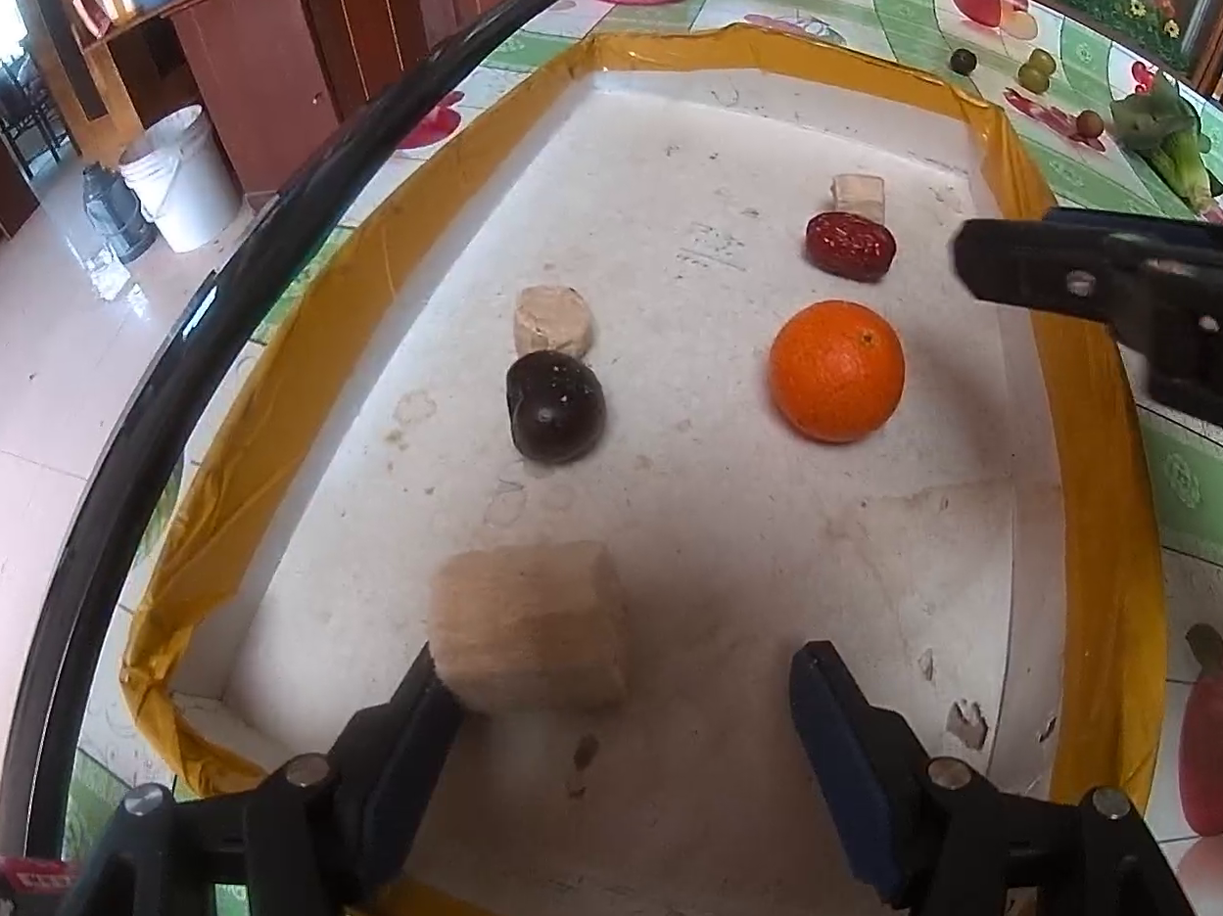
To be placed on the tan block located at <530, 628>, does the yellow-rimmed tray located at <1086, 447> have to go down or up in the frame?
down
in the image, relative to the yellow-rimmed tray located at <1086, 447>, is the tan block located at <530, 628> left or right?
left
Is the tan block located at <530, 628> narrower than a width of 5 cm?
yep
